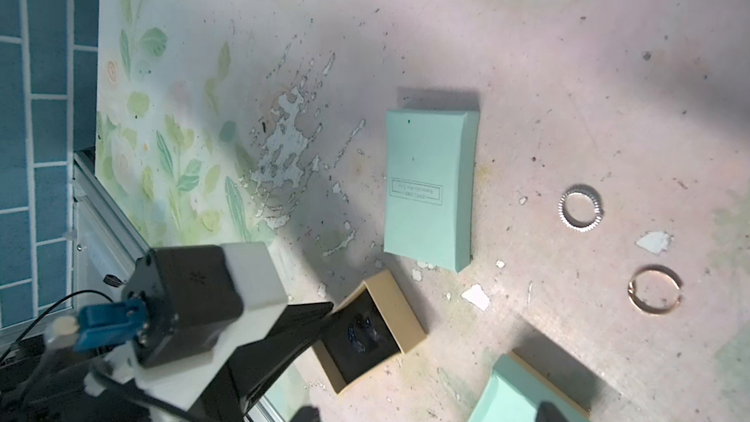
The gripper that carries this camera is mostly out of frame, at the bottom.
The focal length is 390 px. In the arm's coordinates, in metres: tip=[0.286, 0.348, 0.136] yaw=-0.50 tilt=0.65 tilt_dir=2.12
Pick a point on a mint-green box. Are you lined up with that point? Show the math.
Mint-green box: pixel (429, 139)
Where the gripper would land if it went straight down: (552, 274)
Gap right in the image ≈ -0.062 m
Gap up in the image ≈ 0.063 m
Image right, in the arm's axes = (cos(yaw), sin(yaw)) = (cos(-0.50), sin(-0.50)) = (0.878, -0.479)
Image up, in the arm's axes = (-sin(yaw), cos(yaw)) = (0.479, 0.878)
Move = gap right × image right + gap up × image up = -0.062 × (0.878, -0.479) + 0.063 × (0.479, 0.878) = (-0.024, 0.085) m
Goal = tip + move = (0.286, 0.348) + (-0.024, 0.085) = (0.262, 0.433) m
Distance to move = √((-0.024)² + 0.085²) = 0.088 m
Lined up (within 0.02 m)? 0.088 ≥ 0.02, so no
